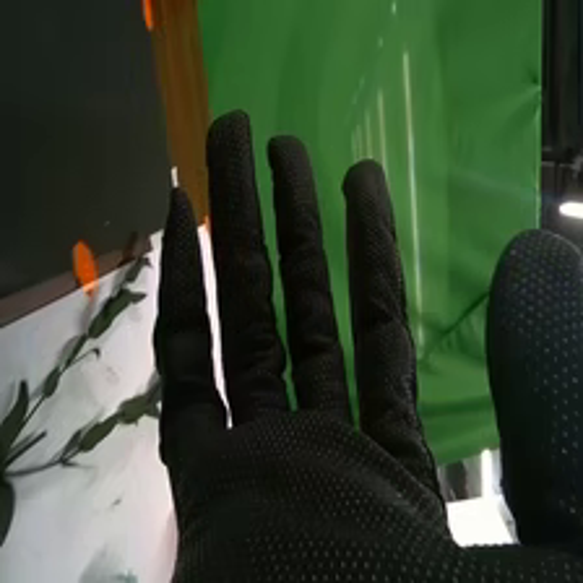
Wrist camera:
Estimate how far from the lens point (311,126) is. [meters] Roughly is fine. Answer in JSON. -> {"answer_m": 1.2}
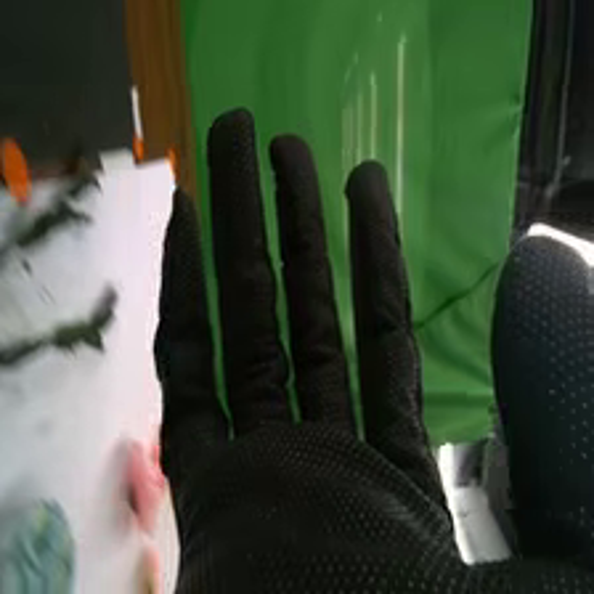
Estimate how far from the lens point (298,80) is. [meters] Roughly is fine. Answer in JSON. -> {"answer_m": 1.2}
